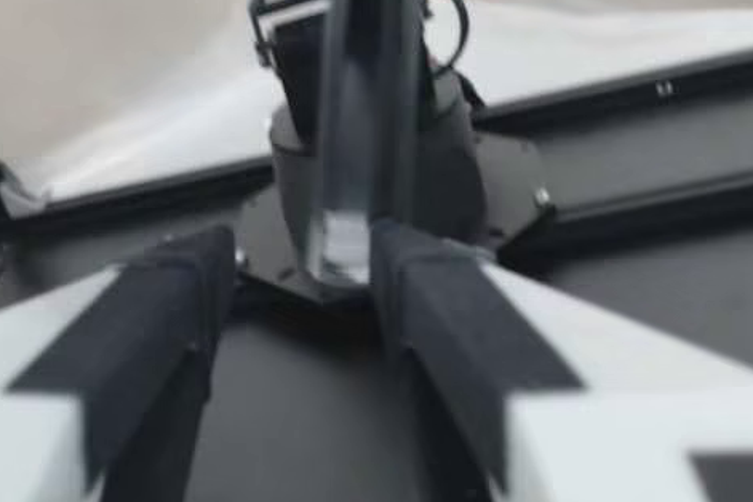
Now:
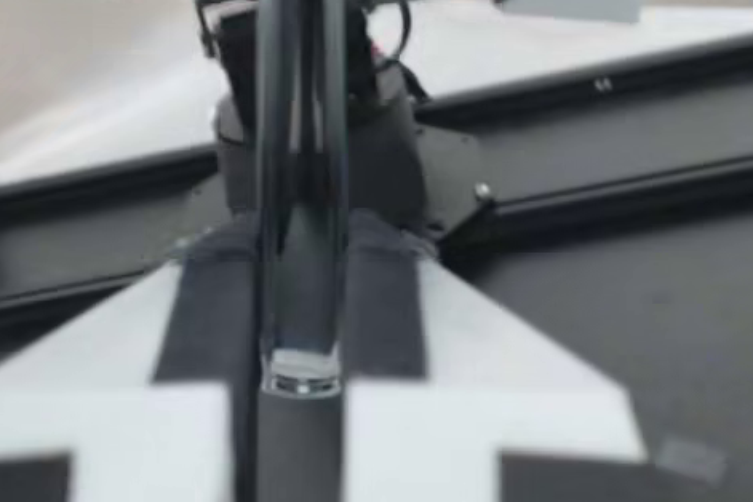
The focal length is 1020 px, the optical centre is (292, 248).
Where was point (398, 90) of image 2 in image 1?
[456, 96]
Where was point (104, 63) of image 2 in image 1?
[158, 76]
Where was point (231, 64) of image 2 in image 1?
[285, 74]
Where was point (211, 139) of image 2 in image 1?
[266, 150]
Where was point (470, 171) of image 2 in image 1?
[530, 178]
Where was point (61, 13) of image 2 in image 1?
[115, 28]
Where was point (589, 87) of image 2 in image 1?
[650, 91]
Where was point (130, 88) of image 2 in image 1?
[184, 102]
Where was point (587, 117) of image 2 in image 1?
[649, 122]
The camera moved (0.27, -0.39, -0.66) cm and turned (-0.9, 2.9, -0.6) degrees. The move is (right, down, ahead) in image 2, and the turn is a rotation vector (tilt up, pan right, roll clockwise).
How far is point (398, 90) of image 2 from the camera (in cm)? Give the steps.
In image 1: (456, 96)
Lens distortion: small
Without the rotation = (456, 96) rotated by (0.9, -2.9, 0.6) degrees = (405, 82)
Parallax in y = 82 - 90 = -8 px, too small to triangulate
Depth by eye ~ 63.6 cm
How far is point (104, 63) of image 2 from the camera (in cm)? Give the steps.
In image 1: (158, 76)
Lens distortion: small
Without the rotation = (158, 76) rotated by (0.9, -2.9, 0.6) degrees = (107, 56)
Parallax in y = 56 - 63 = -7 px, too small to triangulate
Depth by eye ~ 88.6 cm
